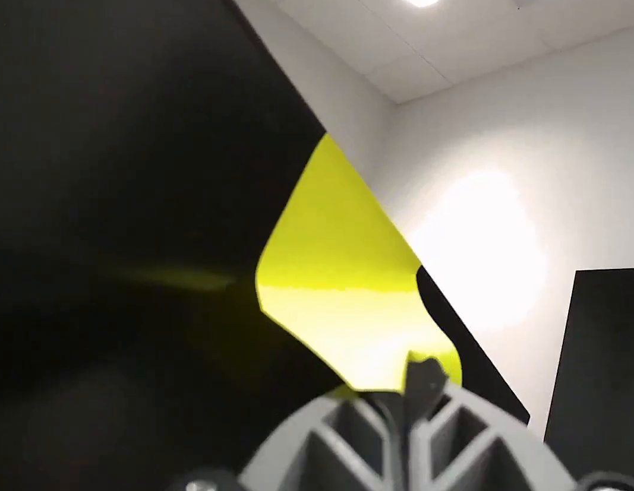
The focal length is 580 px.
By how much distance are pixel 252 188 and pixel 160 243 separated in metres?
0.021

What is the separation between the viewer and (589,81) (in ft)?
7.012

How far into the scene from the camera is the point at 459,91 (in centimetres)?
284.2

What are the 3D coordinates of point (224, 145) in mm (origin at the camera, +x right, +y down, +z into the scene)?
(-16, -16, 97)

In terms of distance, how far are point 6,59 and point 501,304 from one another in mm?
2091

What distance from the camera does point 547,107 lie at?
227.0cm

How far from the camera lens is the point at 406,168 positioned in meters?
2.896

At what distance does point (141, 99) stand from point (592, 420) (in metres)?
1.605

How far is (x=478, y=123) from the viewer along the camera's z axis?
2.597 meters

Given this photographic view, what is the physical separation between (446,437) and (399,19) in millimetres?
2759

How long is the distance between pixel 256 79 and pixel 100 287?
0.139ft

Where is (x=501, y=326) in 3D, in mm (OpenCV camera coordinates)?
(643, 291, 1983)

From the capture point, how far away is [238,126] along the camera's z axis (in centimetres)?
9.8

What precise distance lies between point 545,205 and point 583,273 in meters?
0.475

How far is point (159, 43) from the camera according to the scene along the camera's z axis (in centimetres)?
8.3

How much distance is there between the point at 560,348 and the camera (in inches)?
68.81

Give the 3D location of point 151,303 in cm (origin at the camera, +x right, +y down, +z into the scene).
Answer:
(-2.6, 0.9, 9.3)

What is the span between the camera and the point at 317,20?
2848 mm
